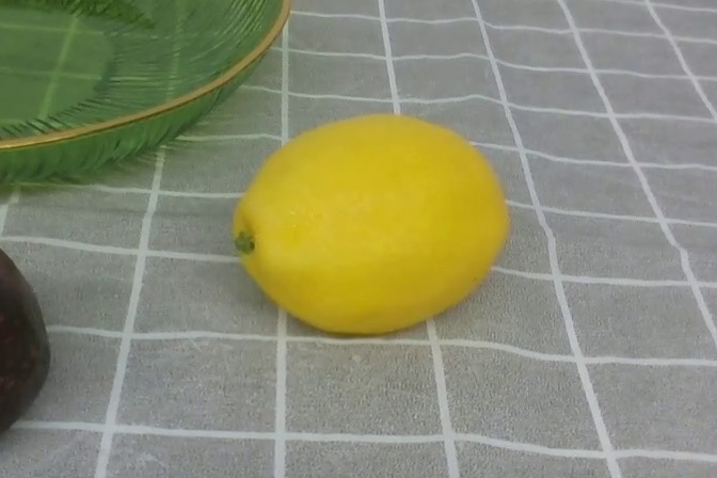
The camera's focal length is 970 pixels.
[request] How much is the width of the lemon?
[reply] 8.2 centimeters, roughly.
